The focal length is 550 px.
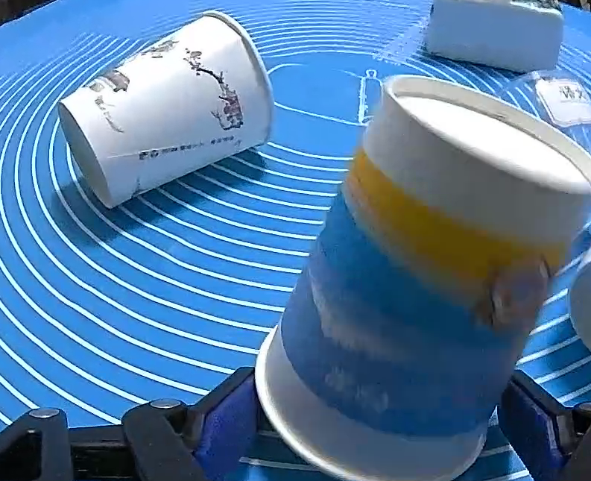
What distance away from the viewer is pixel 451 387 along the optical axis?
0.094 metres

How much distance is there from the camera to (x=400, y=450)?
0.100 metres

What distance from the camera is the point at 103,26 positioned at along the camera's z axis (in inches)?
12.76

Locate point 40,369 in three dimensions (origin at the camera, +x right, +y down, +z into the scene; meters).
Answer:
(-0.067, 0.032, 0.132)

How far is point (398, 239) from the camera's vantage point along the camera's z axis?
0.291 feet

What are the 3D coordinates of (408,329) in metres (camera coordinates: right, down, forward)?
(0.019, 0.015, 0.091)

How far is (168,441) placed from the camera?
0.275ft

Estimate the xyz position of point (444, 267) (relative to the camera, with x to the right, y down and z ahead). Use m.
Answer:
(0.024, 0.004, 0.087)

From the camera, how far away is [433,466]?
0.101m

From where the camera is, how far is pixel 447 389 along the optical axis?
9.5cm

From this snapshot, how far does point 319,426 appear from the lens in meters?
0.104

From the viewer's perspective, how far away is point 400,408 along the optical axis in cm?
9.7

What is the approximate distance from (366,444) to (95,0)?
386mm
